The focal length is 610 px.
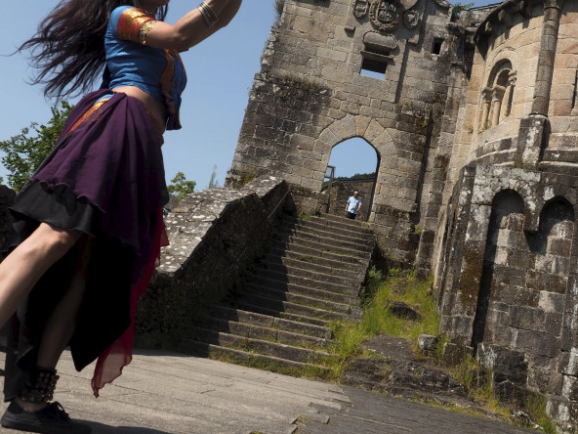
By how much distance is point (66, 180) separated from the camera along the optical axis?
204 centimetres

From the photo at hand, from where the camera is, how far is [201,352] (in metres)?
8.65

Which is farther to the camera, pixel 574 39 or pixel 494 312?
pixel 574 39

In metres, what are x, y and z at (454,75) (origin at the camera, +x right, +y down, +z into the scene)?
(4.34, -3.70, 15.84)

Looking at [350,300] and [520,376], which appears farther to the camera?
[350,300]

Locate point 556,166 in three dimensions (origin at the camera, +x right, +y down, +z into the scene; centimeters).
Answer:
(482, -91, 1081)

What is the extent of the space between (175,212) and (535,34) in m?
7.86

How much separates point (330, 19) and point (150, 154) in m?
15.5

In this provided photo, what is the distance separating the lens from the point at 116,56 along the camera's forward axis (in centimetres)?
241

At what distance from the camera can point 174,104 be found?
250cm

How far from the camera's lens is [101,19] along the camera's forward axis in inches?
99.7

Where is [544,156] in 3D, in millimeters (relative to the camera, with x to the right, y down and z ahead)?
(4708, -1107, 11042)

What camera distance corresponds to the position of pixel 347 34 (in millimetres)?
16655

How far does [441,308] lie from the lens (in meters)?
10.1

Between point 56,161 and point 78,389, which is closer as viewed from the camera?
point 56,161

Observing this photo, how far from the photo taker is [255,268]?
476 inches

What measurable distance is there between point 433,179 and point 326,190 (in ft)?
31.6

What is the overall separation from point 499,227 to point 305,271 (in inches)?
163

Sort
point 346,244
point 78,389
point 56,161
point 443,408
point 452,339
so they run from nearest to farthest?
point 56,161
point 78,389
point 443,408
point 452,339
point 346,244

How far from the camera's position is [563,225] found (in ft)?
31.7

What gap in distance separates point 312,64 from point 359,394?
11227 mm

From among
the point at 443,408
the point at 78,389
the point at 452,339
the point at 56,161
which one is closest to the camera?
the point at 56,161

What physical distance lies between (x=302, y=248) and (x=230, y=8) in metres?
11.3
